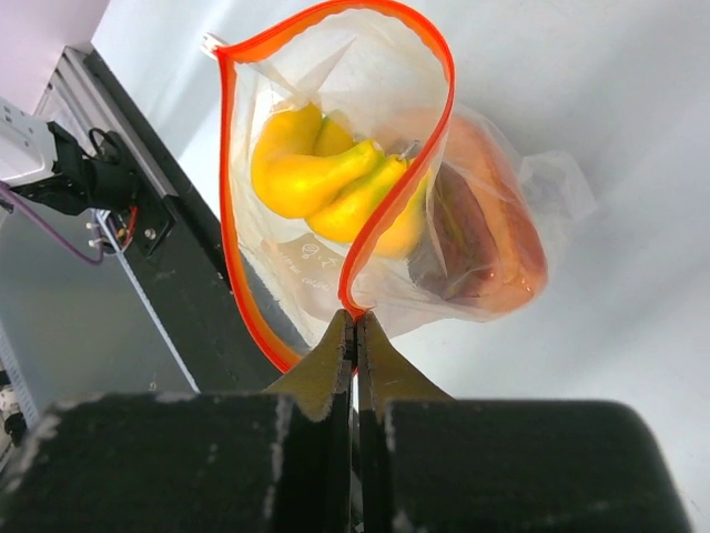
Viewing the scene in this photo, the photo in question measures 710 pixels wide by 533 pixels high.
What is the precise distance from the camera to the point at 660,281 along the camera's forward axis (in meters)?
0.314

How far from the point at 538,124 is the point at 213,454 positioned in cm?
38.3

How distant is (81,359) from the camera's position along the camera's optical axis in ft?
2.183

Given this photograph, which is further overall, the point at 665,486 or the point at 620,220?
the point at 620,220

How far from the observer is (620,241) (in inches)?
12.87

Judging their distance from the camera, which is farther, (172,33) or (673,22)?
(172,33)

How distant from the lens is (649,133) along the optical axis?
1.050 feet

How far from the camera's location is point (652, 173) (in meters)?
0.318

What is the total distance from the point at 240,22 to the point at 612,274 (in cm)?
48.6

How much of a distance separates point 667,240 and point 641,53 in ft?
0.466

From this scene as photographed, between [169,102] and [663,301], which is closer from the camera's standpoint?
[663,301]

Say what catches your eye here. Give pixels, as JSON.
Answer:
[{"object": "zipper", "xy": [446, 100]}, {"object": "reddish-brown vegetable", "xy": [488, 239]}]

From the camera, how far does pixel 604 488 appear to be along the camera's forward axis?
3.0cm

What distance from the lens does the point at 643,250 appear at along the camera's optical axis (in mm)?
320

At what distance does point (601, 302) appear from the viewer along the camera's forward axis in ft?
1.090

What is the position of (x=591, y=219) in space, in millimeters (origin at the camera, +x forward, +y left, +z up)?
(337, -181, 36)

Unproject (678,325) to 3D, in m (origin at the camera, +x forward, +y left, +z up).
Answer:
(0.309, -0.230, -0.044)

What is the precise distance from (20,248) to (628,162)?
0.929 meters
